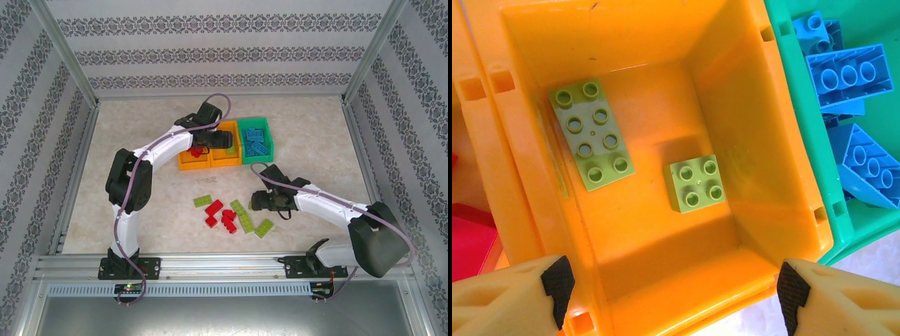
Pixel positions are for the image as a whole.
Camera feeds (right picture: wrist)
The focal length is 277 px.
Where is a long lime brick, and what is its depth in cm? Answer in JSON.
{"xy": [592, 133], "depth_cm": 16.4}
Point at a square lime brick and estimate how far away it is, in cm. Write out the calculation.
Location: (694, 183)
Endpoints: (690, 159), (702, 207)
Apparent span = sqrt((702 - 690)^2 + (207 - 159)^2) = 49 px
Actual span ≈ 3.1 cm
Distance from the camera = focal length * actual span / apparent span = 277 * 3.1 / 49 = 17.5 cm
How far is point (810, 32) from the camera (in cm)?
17.8
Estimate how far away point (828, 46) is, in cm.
17.7
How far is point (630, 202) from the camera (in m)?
0.180
